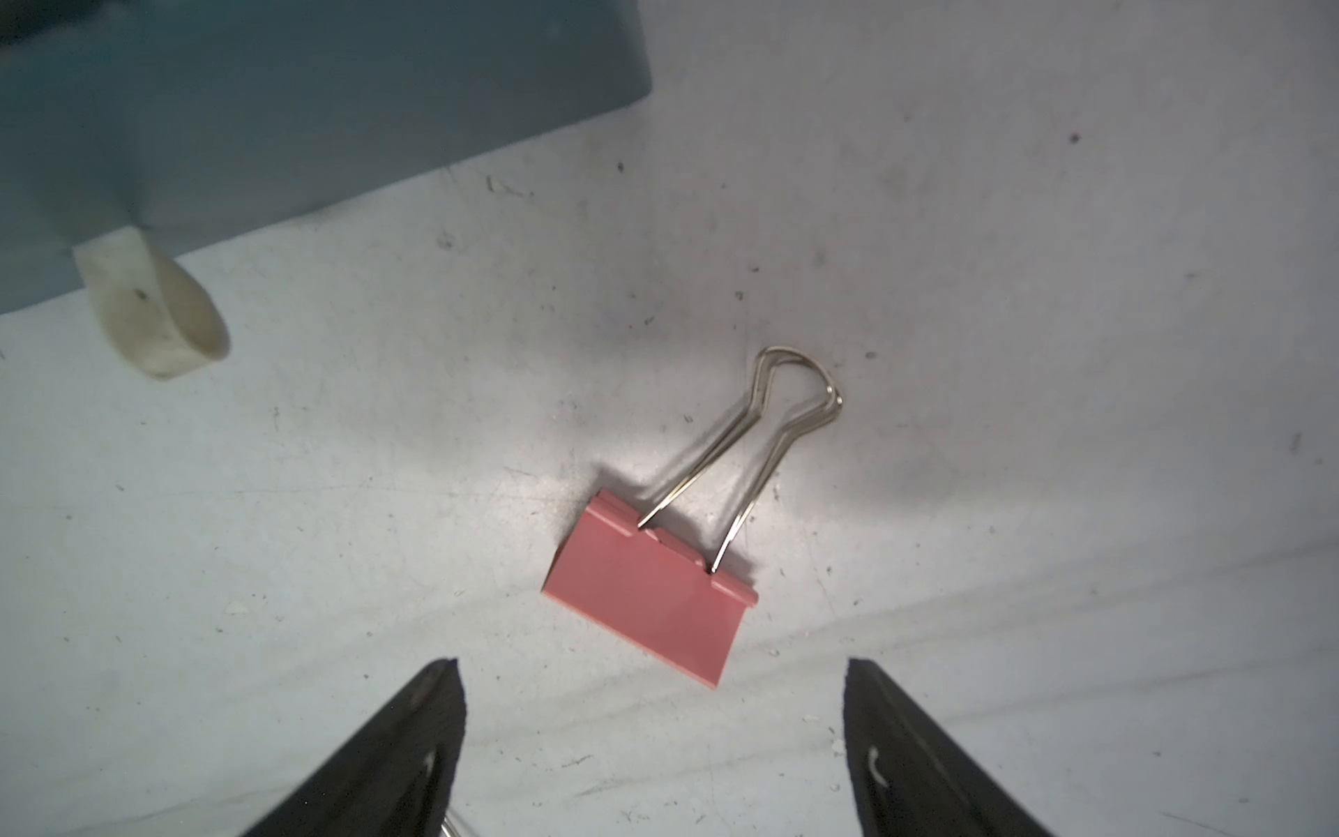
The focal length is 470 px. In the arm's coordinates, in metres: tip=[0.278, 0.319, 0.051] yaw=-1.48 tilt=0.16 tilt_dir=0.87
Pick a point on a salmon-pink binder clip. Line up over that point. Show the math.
Salmon-pink binder clip: pixel (630, 577)
Spot straight below the gripper: (668, 596)
Offset right in the image ≈ -0.010 m
Offset up in the image ≈ 0.005 m
Image right, in the arm's axes = (cos(yaw), sin(yaw)) = (cos(-1.48), sin(-1.48)) = (0.091, -0.996)
Image up, in the arm's axes = (-sin(yaw), cos(yaw)) = (0.996, 0.091)
Move = offset right · image right + offset up · image up = -0.010 · (0.091, -0.996) + 0.005 · (0.996, 0.091) = (0.004, 0.010) m
Goal = tip + move = (0.278, 0.319) + (0.004, 0.010) = (0.282, 0.329) m
Distance to move = √(0.004² + 0.010²) = 0.011 m
Lined up before the move (within 0.02 m)? 0.011 < 0.02, so yes
